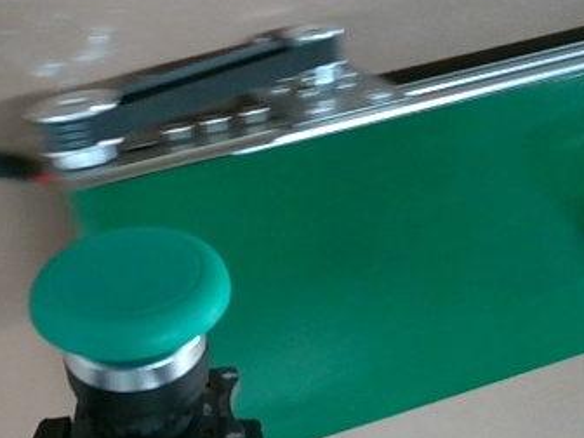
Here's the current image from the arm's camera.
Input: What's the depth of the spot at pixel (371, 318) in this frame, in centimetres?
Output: I'd say 29.3 cm.
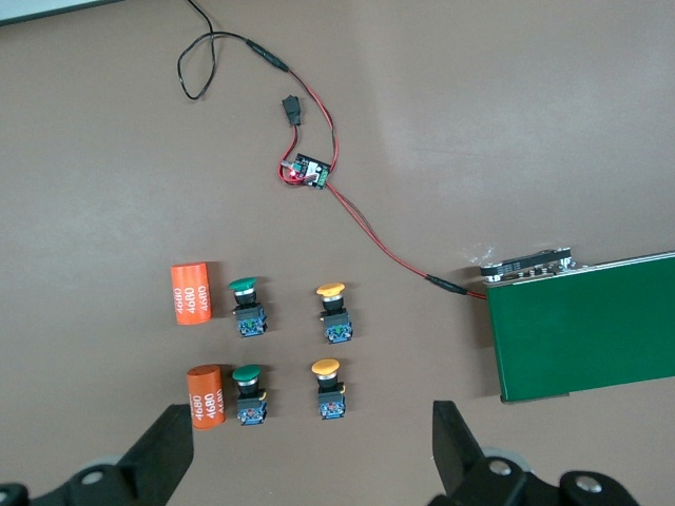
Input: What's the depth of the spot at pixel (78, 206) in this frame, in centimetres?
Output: I'd say 58.6 cm.
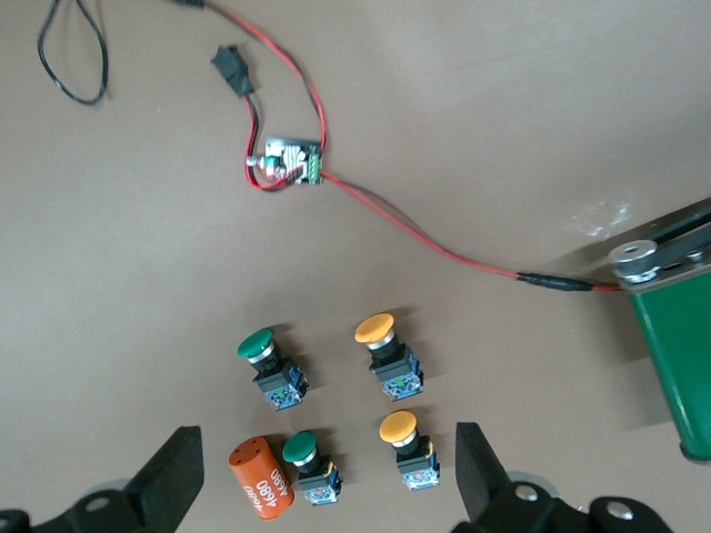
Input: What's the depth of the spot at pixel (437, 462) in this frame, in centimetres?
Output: I'd say 44.4 cm.
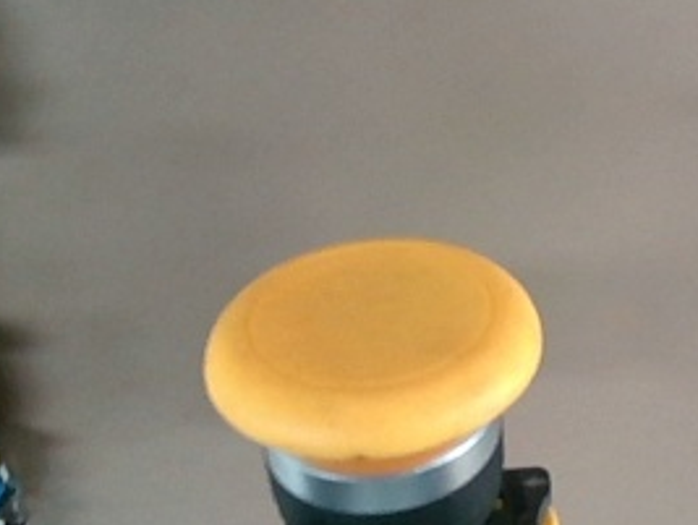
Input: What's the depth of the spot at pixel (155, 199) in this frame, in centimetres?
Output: I'd say 26.1 cm.
